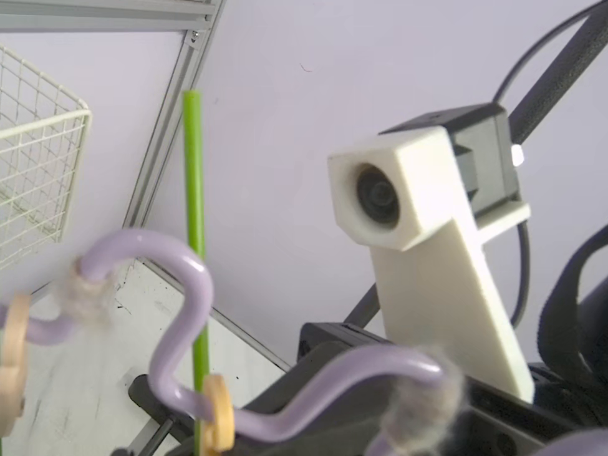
Of the two, point (560, 88) and point (297, 112), the farther is point (297, 112).
The camera is separated from point (252, 140) by 0.65 m.
Looking through the camera, point (112, 164) is about 0.58 m away.
From the viewpoint of this photo, point (199, 78) is 0.64 m away.
distance from point (199, 78) to point (112, 164) is roughly 0.18 m
